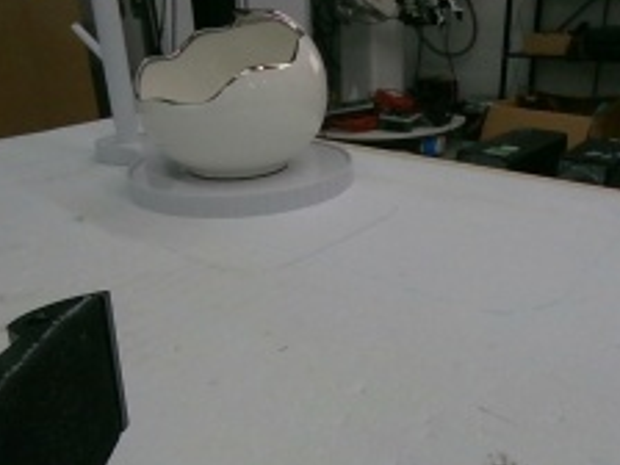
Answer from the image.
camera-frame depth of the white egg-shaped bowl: 36.8 cm
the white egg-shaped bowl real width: 12.3 cm
